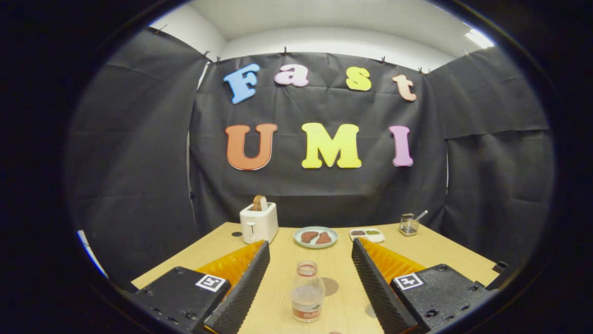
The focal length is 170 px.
**Which sits in front relative to the camera, the plate at pixel (315, 236) or the surface at (177, 201)?**
the plate at pixel (315, 236)

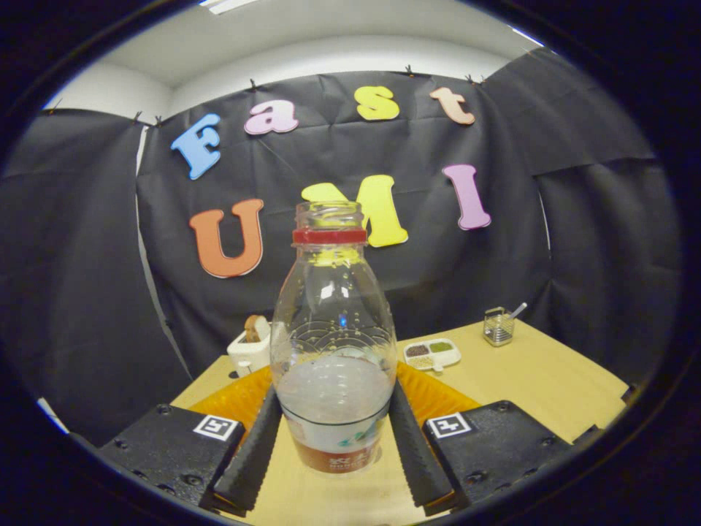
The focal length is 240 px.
**Which sits in front relative to the camera, the surface at (327, 241) or the surface at (380, 120)?**
the surface at (327, 241)

